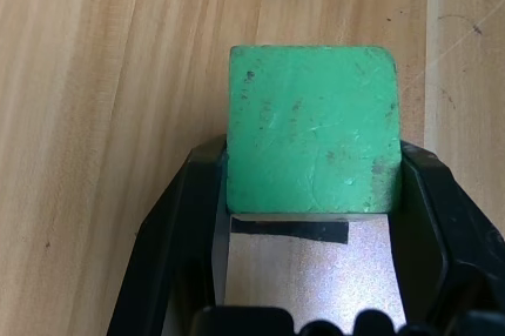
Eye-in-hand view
Not the length, the width: how wide is the green block, in millimetres? Roughly is fine. Just the number.
=> 39
the depth at the green block, in millimetres? Roughly is fine. Just the number.
=> 106
